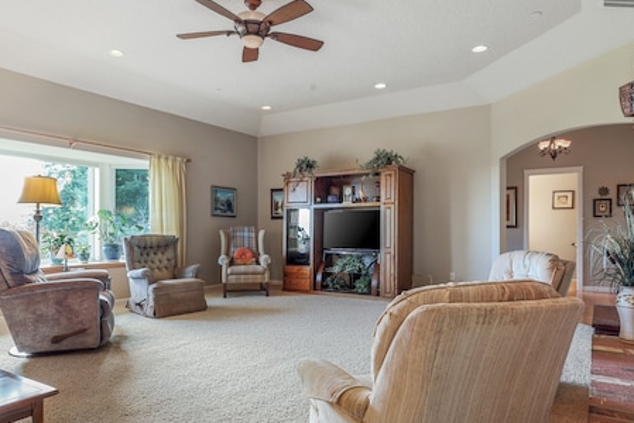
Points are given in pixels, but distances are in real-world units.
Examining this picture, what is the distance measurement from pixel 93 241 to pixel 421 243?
4.89 metres

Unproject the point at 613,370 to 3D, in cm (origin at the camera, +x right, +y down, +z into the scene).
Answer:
(149, 81, 214)

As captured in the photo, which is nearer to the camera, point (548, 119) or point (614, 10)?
point (614, 10)

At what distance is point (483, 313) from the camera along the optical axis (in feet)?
3.68

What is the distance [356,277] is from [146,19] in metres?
4.53

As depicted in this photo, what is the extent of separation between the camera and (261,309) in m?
5.31

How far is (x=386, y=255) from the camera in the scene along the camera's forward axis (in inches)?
246

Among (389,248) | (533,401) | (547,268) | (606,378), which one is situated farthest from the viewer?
(389,248)

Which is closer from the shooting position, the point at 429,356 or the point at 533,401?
the point at 429,356

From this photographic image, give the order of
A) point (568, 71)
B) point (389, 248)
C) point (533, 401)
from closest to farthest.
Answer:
1. point (533, 401)
2. point (568, 71)
3. point (389, 248)

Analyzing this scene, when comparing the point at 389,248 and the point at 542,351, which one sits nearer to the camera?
the point at 542,351

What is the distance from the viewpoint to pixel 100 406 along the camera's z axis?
236 cm

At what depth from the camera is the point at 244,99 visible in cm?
657

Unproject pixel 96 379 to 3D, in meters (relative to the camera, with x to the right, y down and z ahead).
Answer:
(-1.52, 1.17, 2.79)

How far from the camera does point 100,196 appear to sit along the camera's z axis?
612cm

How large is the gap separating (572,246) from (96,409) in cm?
808

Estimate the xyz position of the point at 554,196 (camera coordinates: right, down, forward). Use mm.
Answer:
(4495, -261, 8189)

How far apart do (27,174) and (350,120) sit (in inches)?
190

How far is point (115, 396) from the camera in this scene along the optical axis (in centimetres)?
251

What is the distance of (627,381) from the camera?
200 cm

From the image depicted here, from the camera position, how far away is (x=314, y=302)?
590 cm

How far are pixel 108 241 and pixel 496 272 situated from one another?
5155 mm

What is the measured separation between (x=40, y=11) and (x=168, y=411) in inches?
145
